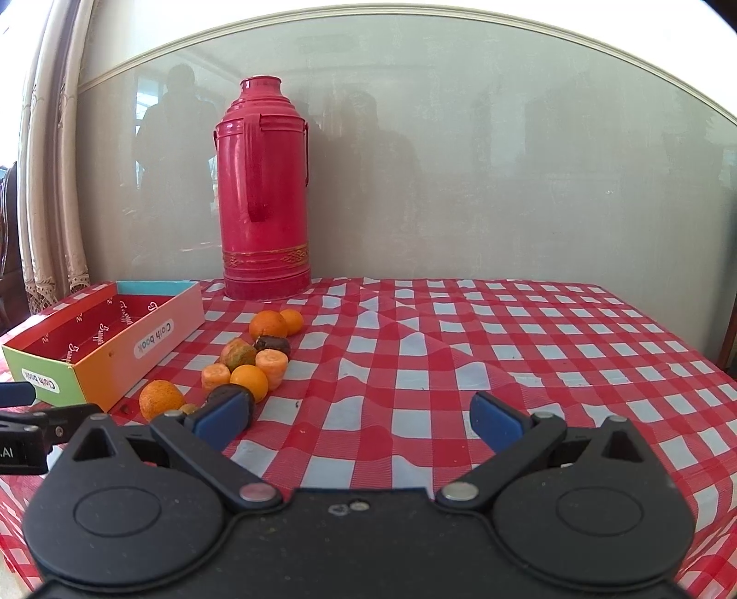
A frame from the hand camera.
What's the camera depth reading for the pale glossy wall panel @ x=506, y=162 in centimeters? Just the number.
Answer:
55.7
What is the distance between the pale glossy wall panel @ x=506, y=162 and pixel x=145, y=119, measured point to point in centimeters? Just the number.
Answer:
77.6
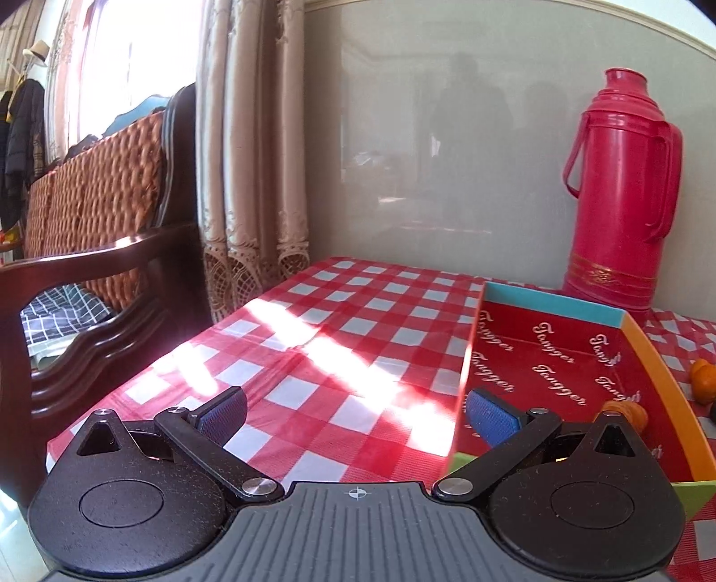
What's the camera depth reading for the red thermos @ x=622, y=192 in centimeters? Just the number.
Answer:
30.0
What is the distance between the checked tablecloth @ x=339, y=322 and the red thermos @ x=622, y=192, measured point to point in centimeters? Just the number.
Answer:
39.0
